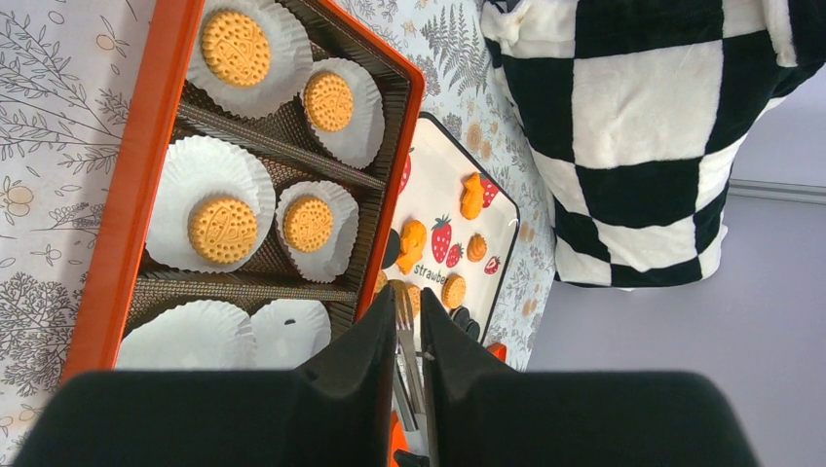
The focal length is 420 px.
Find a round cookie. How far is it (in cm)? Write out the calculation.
Location: (222, 224)
Edge pixels: (189, 231), (256, 231)
Span in pixels = 256 - 189 = 67 px
Physical span ≈ 4.6 cm
Distance = focal length · physical span / span in pixels = 420 · 4.6 / 67 = 28.8 cm
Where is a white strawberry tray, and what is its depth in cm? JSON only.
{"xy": [442, 164], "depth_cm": 52.4}
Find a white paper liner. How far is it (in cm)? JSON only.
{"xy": [253, 101], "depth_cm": 30.4}
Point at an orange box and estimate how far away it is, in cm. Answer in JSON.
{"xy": [122, 269], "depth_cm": 22.4}
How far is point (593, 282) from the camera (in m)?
0.908
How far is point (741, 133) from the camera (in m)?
0.512
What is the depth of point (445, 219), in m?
0.554
